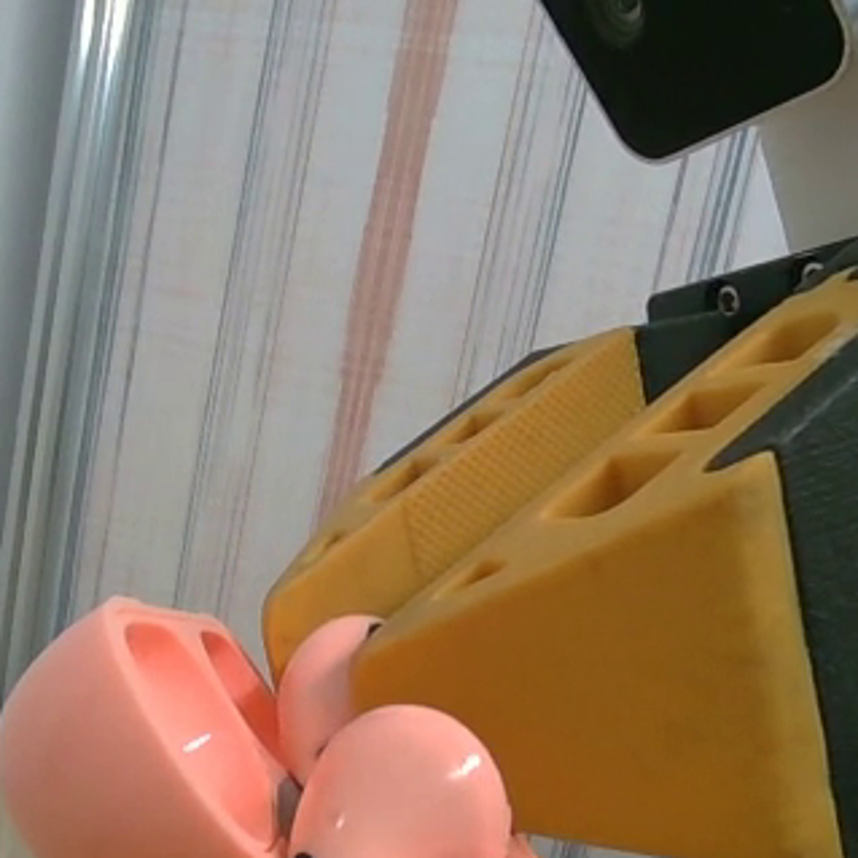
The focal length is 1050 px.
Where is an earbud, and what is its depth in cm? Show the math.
Location: (399, 837)
Opposite edges: (293, 822), (507, 800)
Span in pixels = sqrt((507 - 293)^2 + (822 - 800)^2) = 215 px
Actual span ≈ 1.5 cm
Distance = focal length * actual span / span in pixels = 1050 * 1.5 / 215 = 7.3 cm
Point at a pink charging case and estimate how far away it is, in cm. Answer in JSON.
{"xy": [135, 732], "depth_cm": 7.2}
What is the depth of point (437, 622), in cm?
9.0
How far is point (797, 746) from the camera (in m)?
0.082
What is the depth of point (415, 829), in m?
0.068
